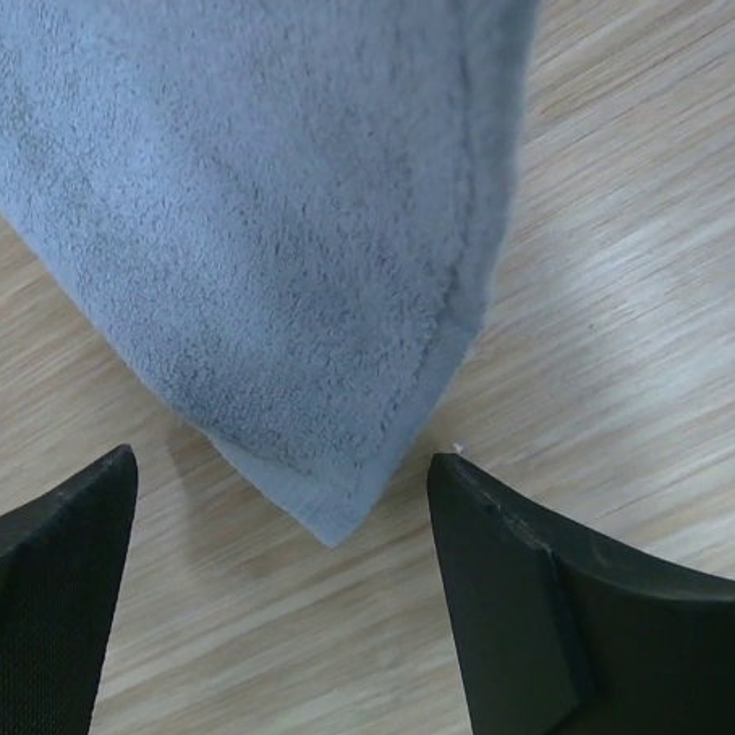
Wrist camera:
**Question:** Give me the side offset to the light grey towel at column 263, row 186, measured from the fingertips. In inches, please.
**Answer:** left by 0.2 inches

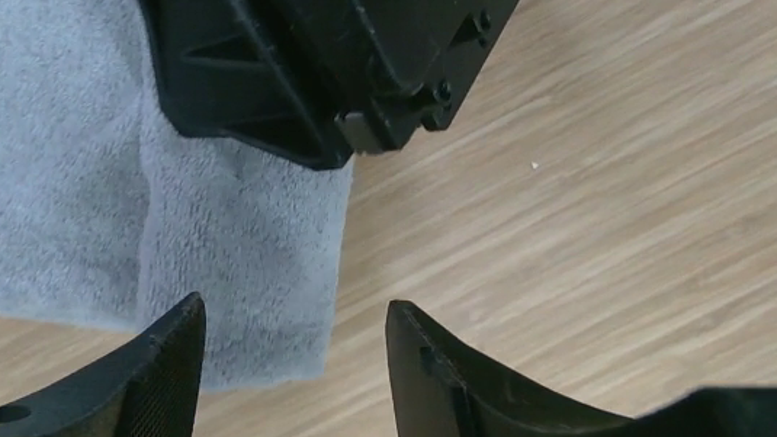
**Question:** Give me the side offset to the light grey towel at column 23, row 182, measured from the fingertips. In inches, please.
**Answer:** left by 3.5 inches

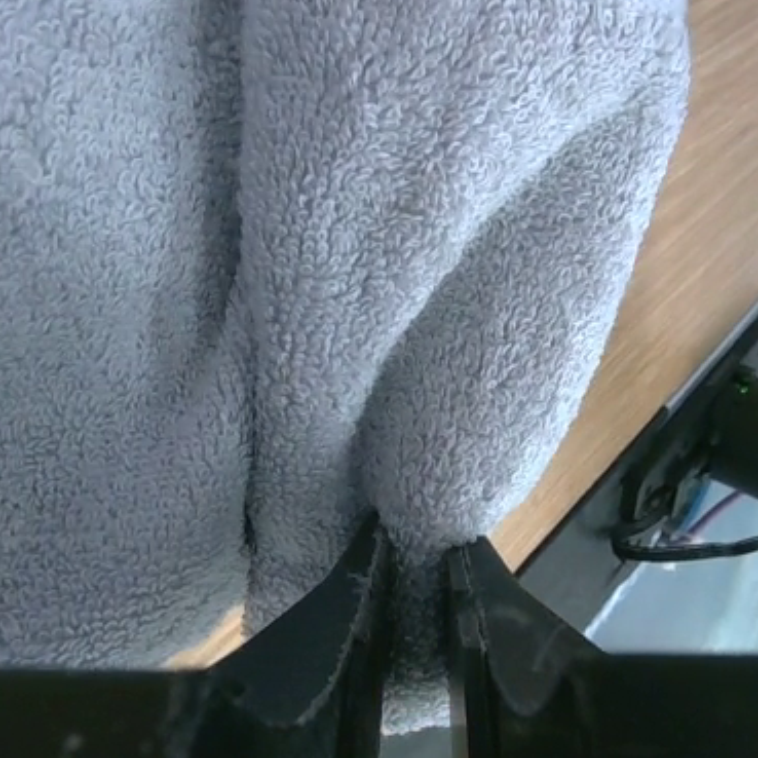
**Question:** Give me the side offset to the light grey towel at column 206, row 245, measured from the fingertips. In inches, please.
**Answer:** left by 1.4 inches

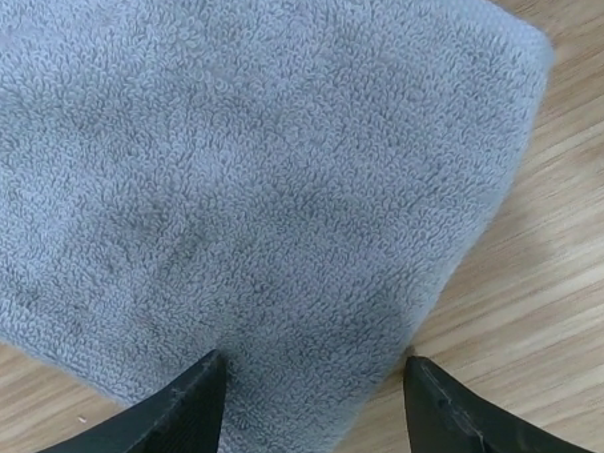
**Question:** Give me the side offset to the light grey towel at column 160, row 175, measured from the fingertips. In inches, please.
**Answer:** left by 1.6 inches

